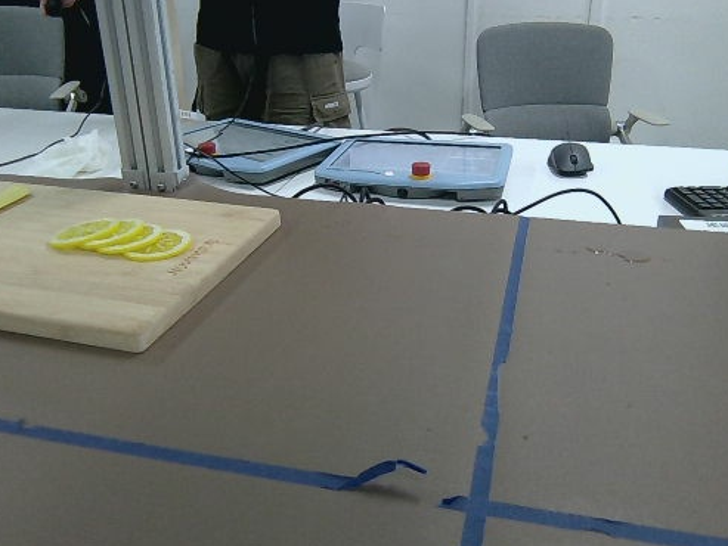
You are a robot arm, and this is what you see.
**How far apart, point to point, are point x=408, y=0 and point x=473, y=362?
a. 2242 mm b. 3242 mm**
a.

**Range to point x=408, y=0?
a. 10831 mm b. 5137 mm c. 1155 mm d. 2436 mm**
d.

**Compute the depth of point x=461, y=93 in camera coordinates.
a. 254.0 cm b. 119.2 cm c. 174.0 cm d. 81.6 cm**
a.

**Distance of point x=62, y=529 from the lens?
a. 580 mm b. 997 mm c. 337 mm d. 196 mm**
c.

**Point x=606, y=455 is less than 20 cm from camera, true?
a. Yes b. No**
b.

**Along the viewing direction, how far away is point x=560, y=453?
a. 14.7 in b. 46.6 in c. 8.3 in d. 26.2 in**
a.

